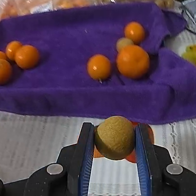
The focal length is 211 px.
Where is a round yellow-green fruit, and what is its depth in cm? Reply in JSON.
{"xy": [114, 141], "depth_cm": 10.7}
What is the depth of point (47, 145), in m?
0.224
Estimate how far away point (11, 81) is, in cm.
30.1
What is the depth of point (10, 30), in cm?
39.4
